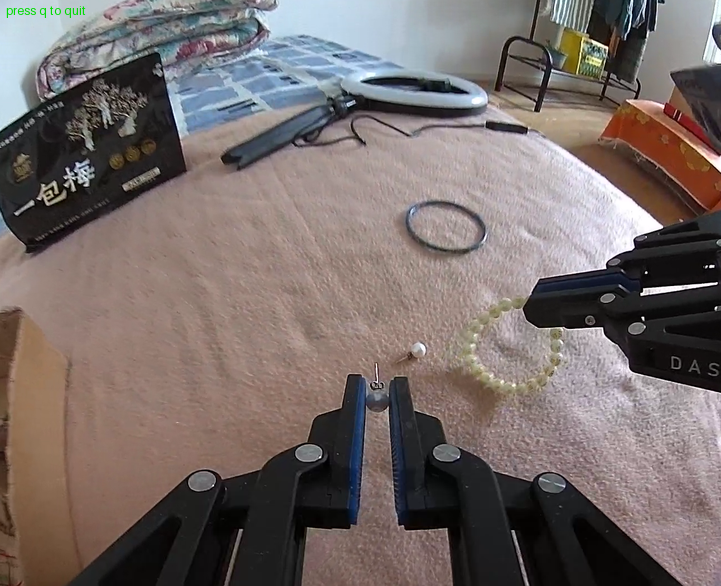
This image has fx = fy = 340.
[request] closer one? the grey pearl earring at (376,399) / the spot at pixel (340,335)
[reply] grey pearl earring at (376,399)
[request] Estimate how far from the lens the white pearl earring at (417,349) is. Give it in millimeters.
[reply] 197
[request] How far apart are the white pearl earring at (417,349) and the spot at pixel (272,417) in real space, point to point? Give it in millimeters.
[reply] 91
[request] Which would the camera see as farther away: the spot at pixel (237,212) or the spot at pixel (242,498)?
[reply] spot at pixel (237,212)
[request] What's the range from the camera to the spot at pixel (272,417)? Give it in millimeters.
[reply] 175
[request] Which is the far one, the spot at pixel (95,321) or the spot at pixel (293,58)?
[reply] spot at pixel (293,58)
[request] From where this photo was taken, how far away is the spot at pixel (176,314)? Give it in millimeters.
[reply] 218
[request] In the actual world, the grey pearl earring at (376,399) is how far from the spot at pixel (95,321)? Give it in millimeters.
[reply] 233
